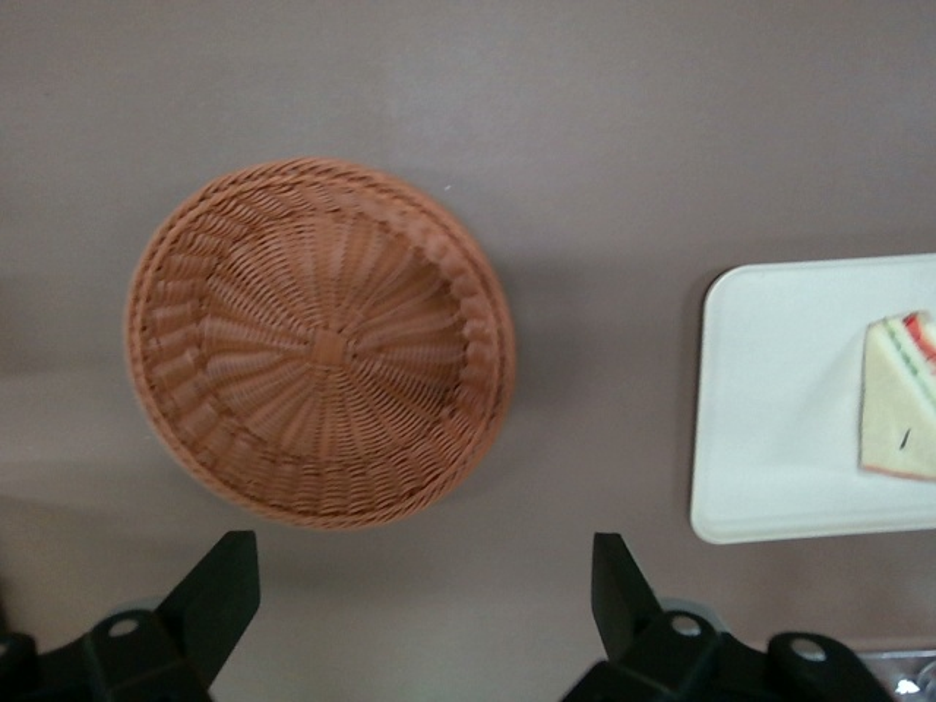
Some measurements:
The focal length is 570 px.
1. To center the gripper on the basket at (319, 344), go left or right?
The answer is left.
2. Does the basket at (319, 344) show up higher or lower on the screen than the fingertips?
In the picture, the basket at (319, 344) appears higher than the fingertips.
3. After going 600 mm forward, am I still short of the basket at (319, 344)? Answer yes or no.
no
